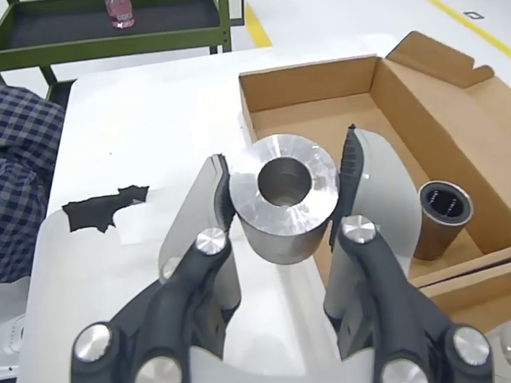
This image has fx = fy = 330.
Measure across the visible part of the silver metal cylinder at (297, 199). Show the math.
Actual size ≈ 3.5 cm
Endpoints: (231, 199), (337, 199)
Size in pixels = 337 − 231 = 106 px
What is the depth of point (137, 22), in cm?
104.7
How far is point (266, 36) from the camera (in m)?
1.853
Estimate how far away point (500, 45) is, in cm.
196.1
